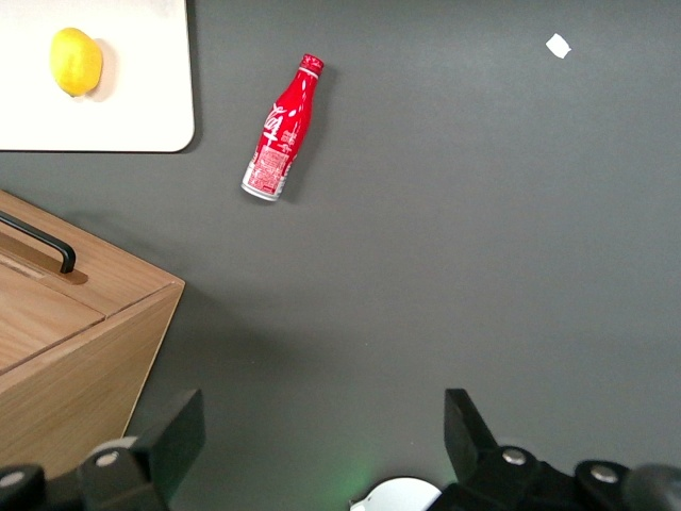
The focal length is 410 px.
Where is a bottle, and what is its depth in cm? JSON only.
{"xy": [287, 122], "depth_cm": 50.6}
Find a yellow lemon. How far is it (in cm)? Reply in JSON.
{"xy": [75, 52], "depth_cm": 51.0}
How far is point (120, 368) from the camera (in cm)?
51.7
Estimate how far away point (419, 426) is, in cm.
63.9
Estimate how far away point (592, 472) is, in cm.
9.0
